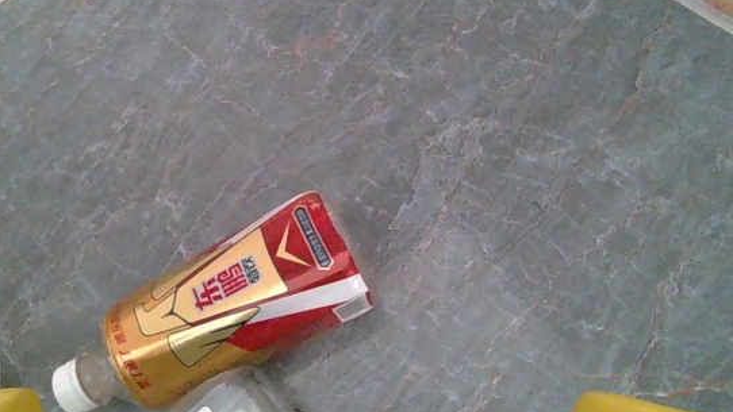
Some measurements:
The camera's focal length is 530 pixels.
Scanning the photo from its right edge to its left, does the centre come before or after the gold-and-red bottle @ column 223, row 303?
Before

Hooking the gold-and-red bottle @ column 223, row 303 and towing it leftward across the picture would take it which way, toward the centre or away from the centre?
Away from the centre

